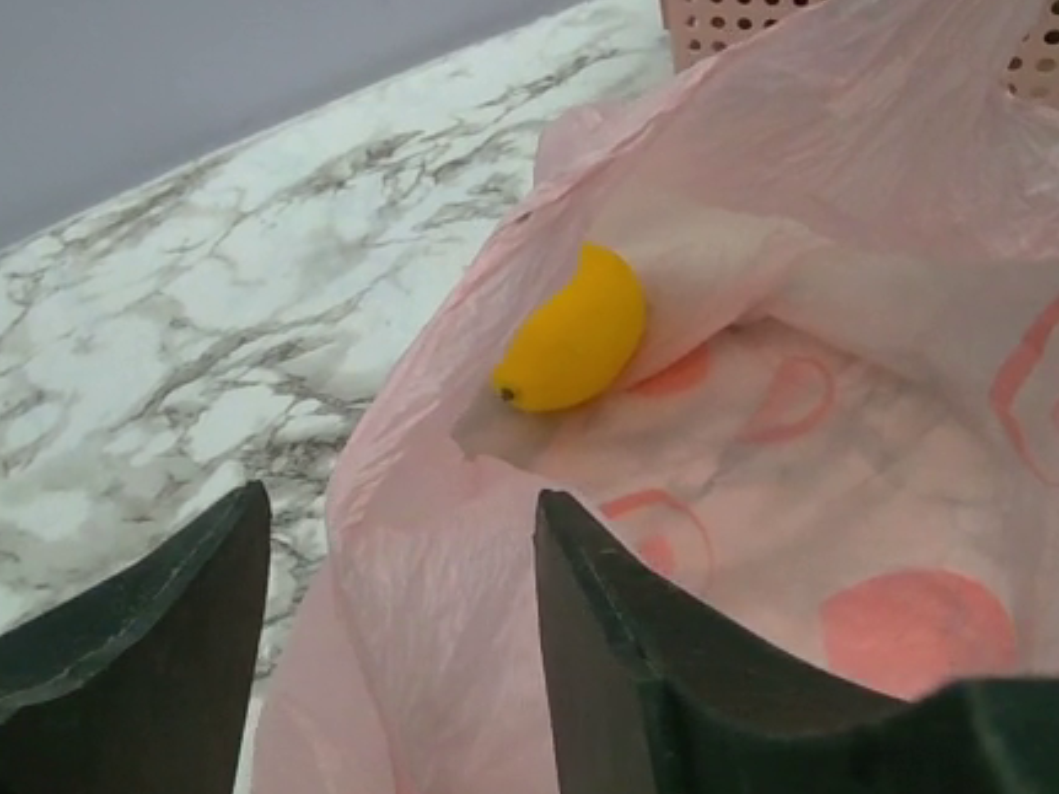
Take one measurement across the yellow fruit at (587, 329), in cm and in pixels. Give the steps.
Actual size: about 7.8 cm
Opposite edges: (523, 411), (634, 271)
Size in the image = sqrt((634 - 523)^2 + (411 - 271)^2) = 179 px
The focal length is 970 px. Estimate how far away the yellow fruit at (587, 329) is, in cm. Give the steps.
Distance = focal length * actual size / size in the image = 970 * 7.8 / 179 = 42.3 cm
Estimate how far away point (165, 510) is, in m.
0.470
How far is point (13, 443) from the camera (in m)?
0.528
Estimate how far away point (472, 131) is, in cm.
61.9
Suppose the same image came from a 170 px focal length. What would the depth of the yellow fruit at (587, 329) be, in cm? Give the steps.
Distance = focal length * actual size / size in the image = 170 * 7.8 / 179 = 7.4 cm
